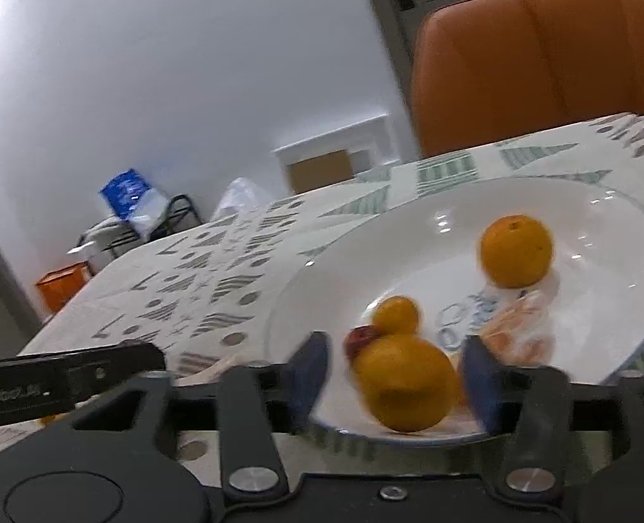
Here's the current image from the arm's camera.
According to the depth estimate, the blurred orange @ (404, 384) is 160 millimeters from the camera.
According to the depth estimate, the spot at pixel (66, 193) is 2198 millimeters from the camera.
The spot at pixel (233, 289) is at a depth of 382 millimeters.
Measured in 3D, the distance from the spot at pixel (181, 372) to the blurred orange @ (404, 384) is 199 millimeters.
